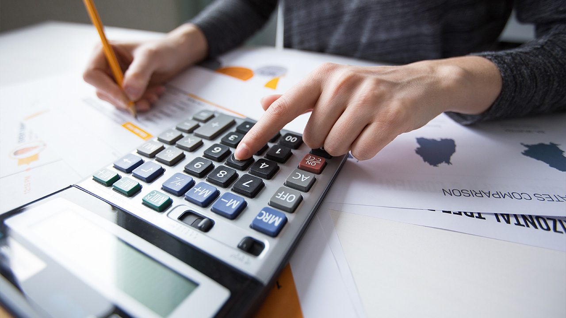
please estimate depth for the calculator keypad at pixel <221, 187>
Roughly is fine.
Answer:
21 centimetres.
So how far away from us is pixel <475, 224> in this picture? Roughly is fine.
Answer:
20 centimetres.
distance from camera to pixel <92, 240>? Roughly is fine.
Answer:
19 centimetres.
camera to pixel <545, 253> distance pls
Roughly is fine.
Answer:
19 centimetres.
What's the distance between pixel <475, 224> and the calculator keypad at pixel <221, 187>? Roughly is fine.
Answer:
15 centimetres.
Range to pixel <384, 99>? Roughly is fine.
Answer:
22 centimetres.
